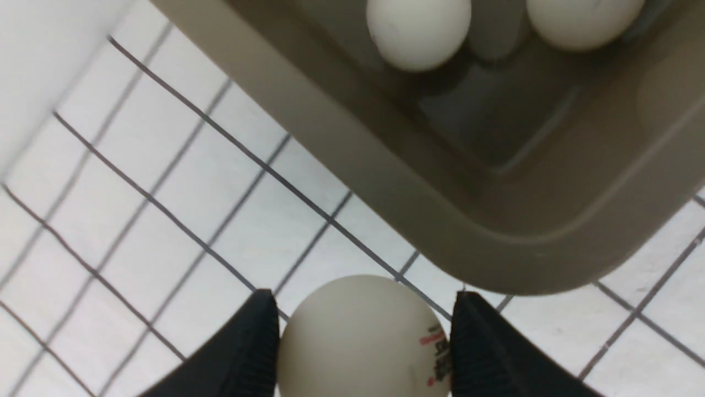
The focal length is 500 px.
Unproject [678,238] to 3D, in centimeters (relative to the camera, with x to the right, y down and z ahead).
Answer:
(12.3, 1.3, 19.0)

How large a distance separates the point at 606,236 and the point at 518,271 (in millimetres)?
21

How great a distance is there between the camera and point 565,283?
0.392 ft

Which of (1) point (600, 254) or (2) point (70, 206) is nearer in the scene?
(1) point (600, 254)

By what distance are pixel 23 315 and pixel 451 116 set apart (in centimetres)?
23.4

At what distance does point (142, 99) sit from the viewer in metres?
0.246

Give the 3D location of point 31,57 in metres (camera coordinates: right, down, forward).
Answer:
(-0.150, -0.068, 0.231)

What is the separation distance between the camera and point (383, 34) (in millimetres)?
177

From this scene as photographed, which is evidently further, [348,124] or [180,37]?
[180,37]

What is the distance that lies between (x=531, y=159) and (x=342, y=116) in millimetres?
94

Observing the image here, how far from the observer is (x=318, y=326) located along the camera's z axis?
108 millimetres

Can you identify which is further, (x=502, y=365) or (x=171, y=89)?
(x=171, y=89)

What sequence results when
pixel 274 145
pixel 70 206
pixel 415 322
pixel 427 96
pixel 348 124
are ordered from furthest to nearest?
1. pixel 70 206
2. pixel 274 145
3. pixel 427 96
4. pixel 348 124
5. pixel 415 322

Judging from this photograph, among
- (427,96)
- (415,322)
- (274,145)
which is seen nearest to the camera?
(415,322)

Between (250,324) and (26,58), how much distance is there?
0.675ft

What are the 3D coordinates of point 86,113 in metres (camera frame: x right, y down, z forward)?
(-0.136, -0.046, 0.252)

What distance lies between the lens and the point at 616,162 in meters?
0.127

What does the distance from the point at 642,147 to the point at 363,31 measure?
130 mm

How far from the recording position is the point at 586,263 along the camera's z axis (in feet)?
0.388

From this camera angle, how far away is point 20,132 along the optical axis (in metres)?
0.256

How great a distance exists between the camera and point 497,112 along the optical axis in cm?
20.4

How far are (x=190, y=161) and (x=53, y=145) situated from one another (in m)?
0.078

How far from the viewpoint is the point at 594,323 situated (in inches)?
7.65
